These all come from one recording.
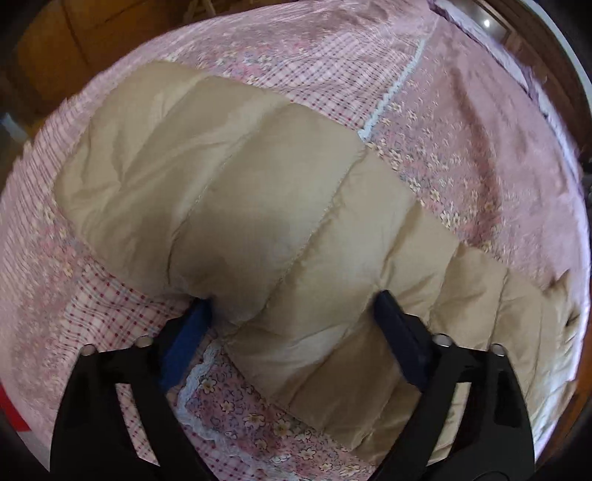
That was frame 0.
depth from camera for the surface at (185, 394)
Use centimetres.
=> 7.3 centimeters from the camera.
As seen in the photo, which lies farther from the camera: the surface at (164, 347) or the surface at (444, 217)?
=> The surface at (444, 217), it's more distant.
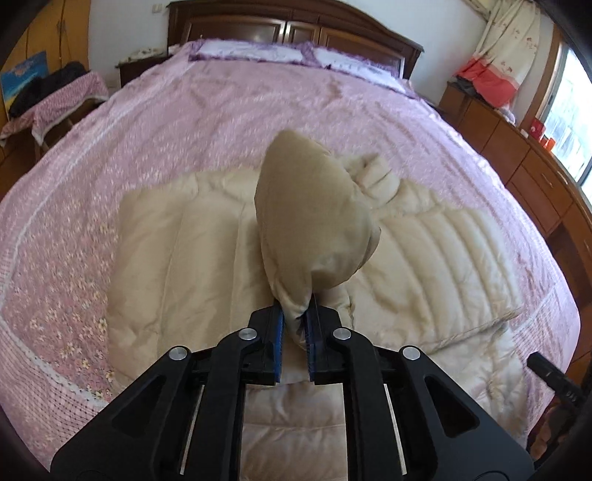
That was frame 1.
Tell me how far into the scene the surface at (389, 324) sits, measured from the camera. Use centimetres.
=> That's 14.9 centimeters.
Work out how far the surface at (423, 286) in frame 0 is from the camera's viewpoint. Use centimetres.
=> About 10.0 centimeters from the camera.
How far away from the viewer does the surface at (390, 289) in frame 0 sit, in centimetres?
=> I'd estimate 9.6 centimeters.
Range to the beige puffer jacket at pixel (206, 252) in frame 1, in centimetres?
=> Roughly 15.2 centimeters from the viewpoint.
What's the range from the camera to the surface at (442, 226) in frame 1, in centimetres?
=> Estimated at 21.6 centimeters.
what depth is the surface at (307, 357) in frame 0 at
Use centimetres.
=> Estimated at 8.3 centimeters.
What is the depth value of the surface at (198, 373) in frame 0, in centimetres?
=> It's about 7.7 centimeters away.
